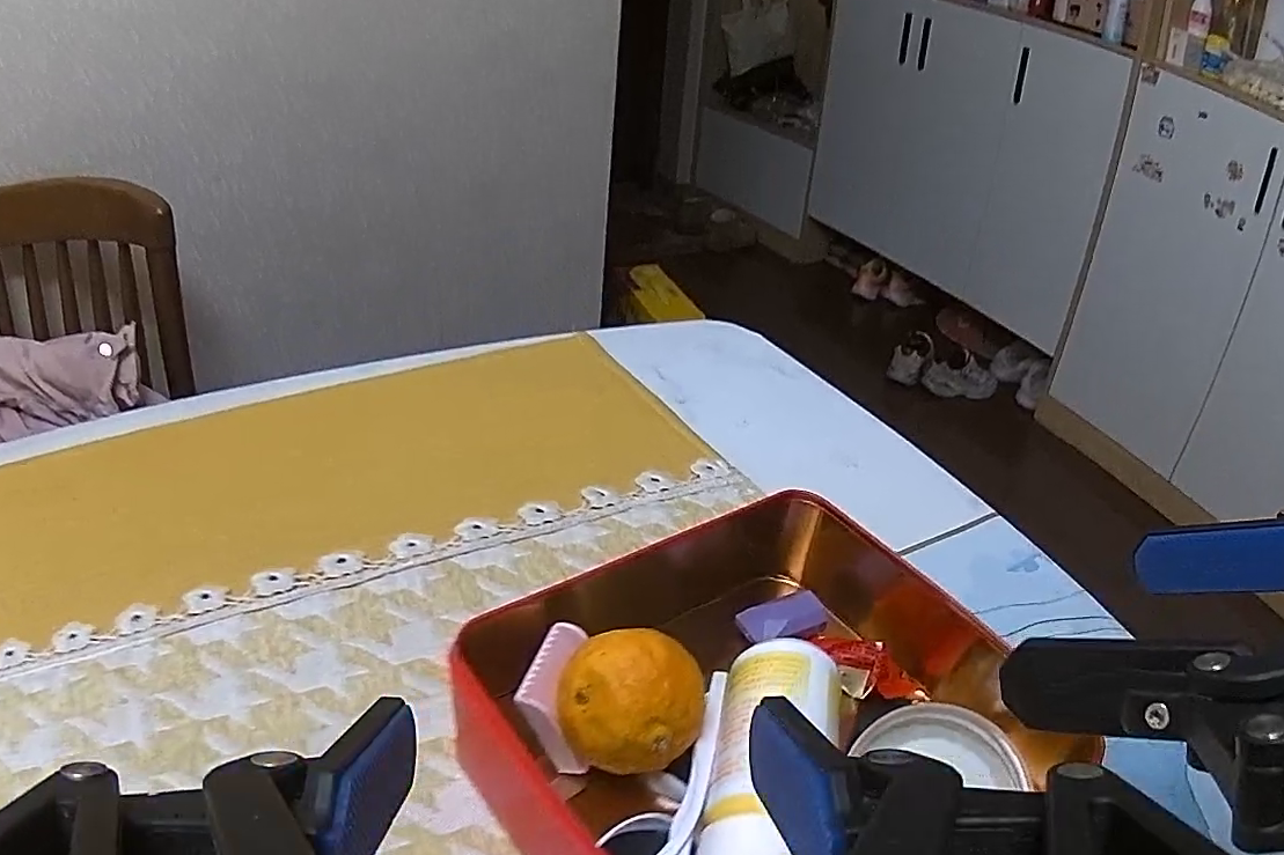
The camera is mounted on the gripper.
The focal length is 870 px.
Could you tell me the width of the round orange fruit at [633, 695] in meters?

~0.052 meters

How far from the camera would you say the round orange fruit at [633, 695] is in meters?

~0.289 meters

